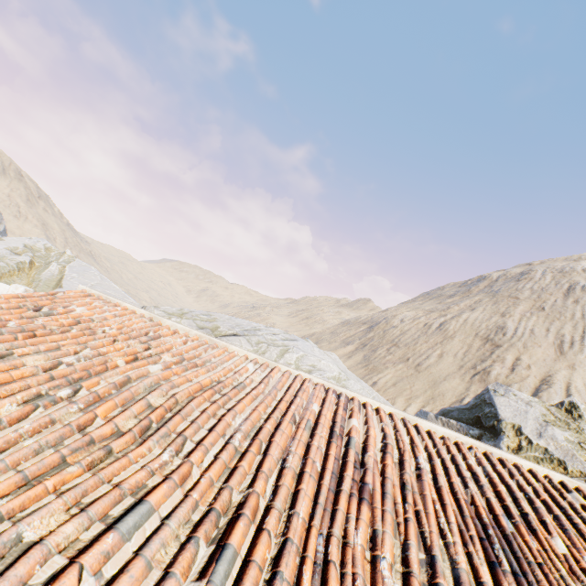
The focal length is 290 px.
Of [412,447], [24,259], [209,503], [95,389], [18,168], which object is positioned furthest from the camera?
[18,168]

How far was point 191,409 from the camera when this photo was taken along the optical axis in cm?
299

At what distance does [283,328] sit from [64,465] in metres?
78.1

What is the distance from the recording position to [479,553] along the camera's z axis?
90.4 inches

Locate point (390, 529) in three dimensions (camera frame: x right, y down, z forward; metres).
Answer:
(0.75, 1.82, 2.25)

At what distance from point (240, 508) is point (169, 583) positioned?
0.60 metres

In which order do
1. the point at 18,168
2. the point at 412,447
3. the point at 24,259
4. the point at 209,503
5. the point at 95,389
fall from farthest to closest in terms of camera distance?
1. the point at 18,168
2. the point at 24,259
3. the point at 412,447
4. the point at 95,389
5. the point at 209,503

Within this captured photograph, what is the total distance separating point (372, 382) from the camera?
1457 inches

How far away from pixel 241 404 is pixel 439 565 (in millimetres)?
2155

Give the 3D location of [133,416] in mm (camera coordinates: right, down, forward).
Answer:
(-1454, 1121, 2666)

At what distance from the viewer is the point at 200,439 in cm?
267

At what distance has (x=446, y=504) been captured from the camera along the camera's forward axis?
8.89 ft

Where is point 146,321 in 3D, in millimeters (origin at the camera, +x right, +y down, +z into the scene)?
(-2482, 490, 4980)

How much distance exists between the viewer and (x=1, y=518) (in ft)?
5.24

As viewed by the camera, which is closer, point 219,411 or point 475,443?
point 219,411

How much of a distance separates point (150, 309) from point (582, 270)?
70.5 meters

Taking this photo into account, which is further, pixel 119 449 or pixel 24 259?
pixel 24 259

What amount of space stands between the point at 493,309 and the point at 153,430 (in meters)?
57.7

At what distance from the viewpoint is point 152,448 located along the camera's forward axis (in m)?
2.38

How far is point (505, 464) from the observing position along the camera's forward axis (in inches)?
150

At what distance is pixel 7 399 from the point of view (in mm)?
2373

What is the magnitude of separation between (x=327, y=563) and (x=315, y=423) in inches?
62.4
